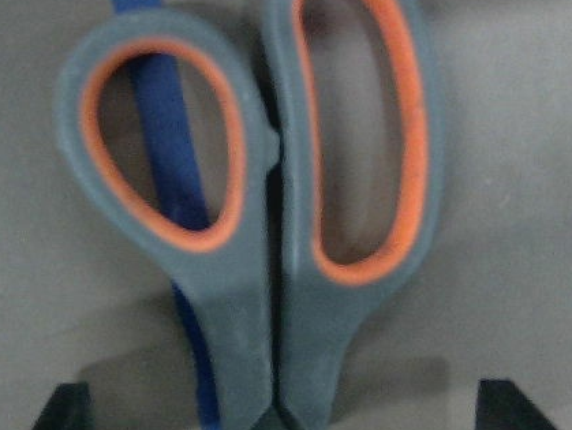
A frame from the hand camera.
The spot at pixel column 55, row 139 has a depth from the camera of 132 mm.
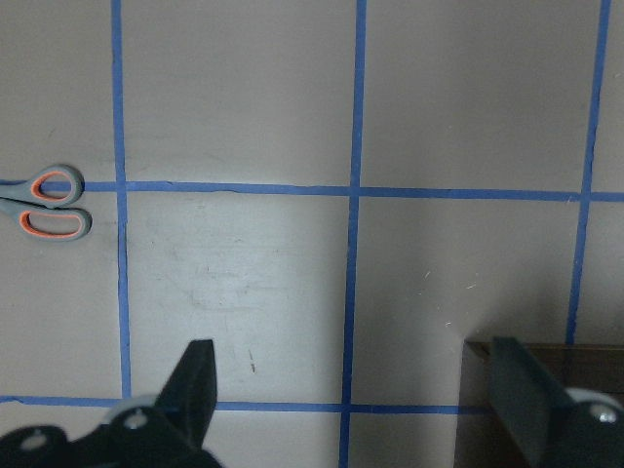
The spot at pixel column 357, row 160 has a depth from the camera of 458 mm.
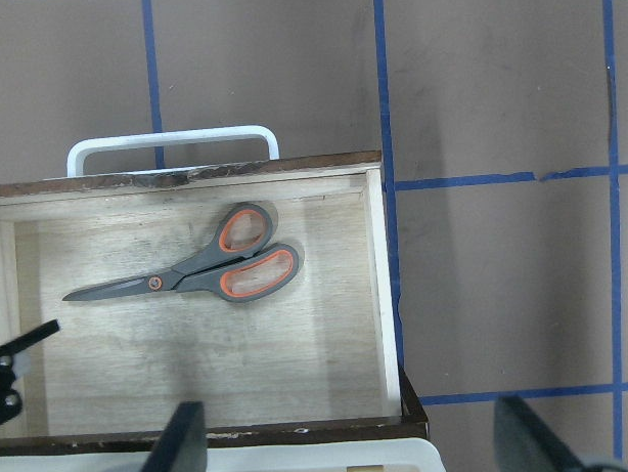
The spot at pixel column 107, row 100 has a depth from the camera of 498 mm.
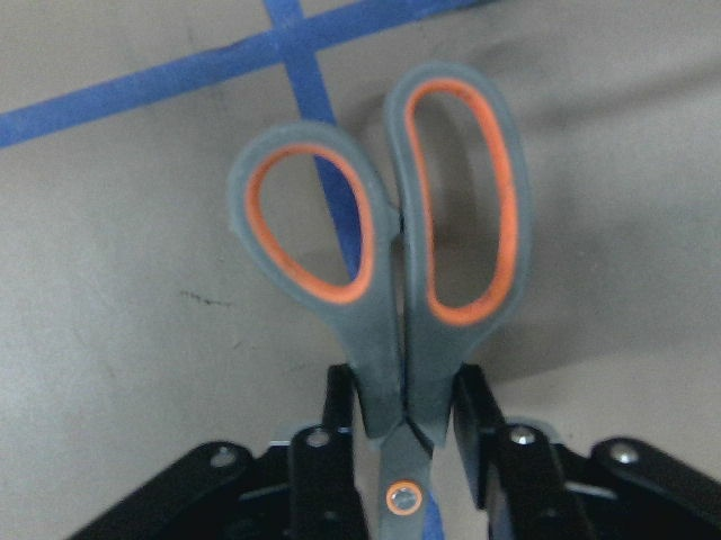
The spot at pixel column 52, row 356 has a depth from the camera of 177 mm.
